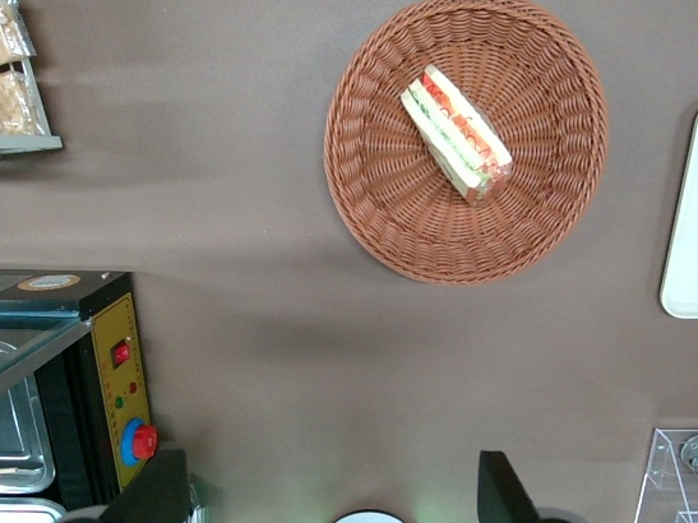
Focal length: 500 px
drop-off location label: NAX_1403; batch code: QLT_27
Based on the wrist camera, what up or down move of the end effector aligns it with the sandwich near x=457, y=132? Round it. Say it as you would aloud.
up: sixteen centimetres
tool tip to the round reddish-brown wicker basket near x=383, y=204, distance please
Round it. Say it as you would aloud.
forty-four centimetres
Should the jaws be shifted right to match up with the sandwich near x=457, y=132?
yes
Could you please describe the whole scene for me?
The view looks down on a grey-brown surface with a round woven basket holding a wrapped sandwich near the top. A black machine with a yellow panel sits at the lower left, and packaged items rest on a stand at the upper left. A white object and a clear plastic item are partly visible along the right edge, and dark gripper fingers show at the bottom.
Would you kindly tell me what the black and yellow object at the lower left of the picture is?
It is a box-shaped machine with a black body and a yellow control panel that has a red switch and a red and blue knob.
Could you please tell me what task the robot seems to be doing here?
The robot seems to be picking up or placing packaged food on a work surface.
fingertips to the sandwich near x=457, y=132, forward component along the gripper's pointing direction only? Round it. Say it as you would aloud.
thirty-three centimetres
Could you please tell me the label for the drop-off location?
The drop-off location label is NAX_1403.
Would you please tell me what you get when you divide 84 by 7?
Twelve.
